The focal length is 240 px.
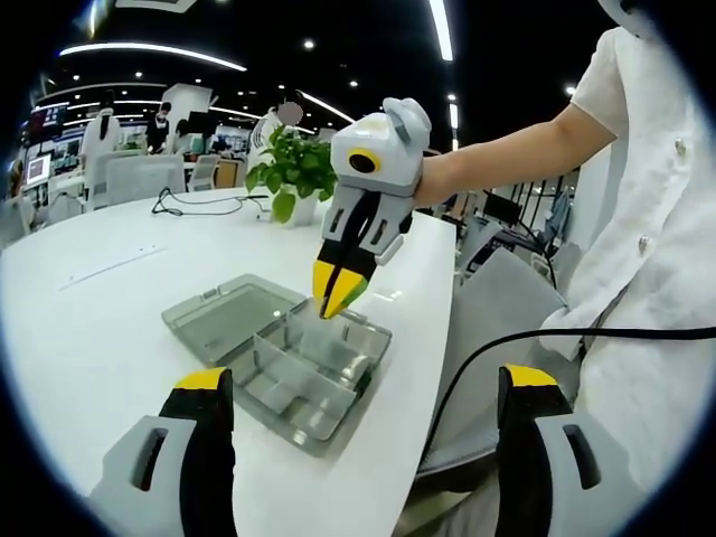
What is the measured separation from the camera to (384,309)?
0.40 metres

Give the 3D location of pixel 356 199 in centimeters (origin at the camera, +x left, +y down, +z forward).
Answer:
(0.6, -6.5, 21.9)

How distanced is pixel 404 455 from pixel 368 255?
0.19 metres

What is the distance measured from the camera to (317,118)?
485.1 centimetres

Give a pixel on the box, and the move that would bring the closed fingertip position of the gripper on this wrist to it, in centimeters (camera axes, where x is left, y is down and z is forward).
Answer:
(281,375), offset (8.5, 5.0, 9.4)

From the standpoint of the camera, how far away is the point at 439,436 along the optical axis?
0.19m

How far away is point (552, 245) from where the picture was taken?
2.08 metres

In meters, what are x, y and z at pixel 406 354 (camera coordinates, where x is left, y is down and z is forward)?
(-0.060, 0.120, 0.306)

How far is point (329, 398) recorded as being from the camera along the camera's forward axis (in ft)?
0.63

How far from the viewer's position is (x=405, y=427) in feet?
0.64

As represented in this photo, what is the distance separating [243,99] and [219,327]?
19.755ft

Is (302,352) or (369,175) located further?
(302,352)

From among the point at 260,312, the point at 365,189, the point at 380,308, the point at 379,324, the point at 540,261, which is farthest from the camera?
the point at 540,261

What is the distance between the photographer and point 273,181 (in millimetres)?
610

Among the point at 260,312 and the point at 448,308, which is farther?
the point at 448,308

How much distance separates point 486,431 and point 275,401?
193mm

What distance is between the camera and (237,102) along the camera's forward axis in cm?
389.5

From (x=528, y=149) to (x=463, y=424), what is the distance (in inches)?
12.53
